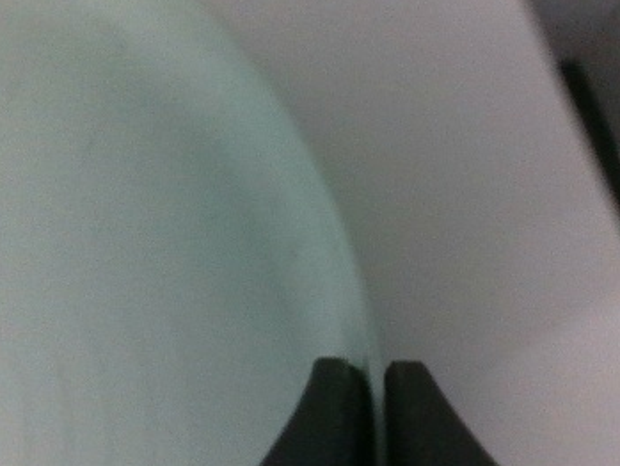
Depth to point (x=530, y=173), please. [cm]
12.5 cm.
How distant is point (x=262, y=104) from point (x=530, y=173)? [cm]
4.9 cm.
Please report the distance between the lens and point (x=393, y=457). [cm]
10.1 cm.
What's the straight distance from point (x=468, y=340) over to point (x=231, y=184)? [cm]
5.0 cm.
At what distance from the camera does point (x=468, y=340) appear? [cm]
12.6 cm.
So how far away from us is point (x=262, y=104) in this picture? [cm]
14.4 cm.
